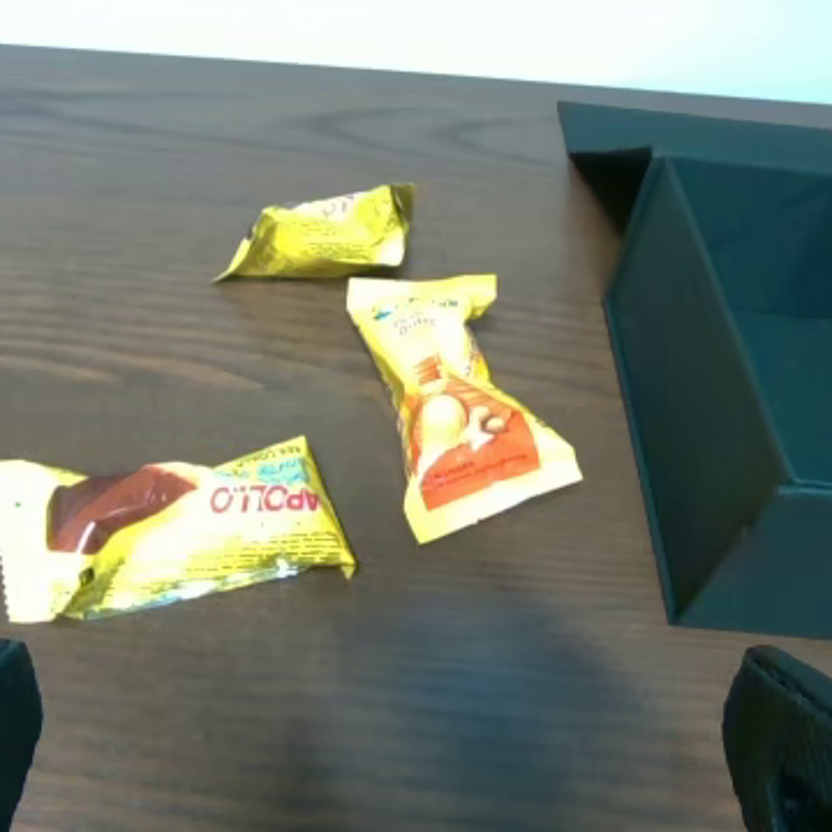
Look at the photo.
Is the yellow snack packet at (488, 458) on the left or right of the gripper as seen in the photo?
Pretty sure it's right.
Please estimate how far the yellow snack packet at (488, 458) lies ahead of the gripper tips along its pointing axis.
Approx. 16.9 centimetres.
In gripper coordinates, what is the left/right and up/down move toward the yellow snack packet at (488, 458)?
It's 4.1 centimetres right and 6.2 centimetres down.
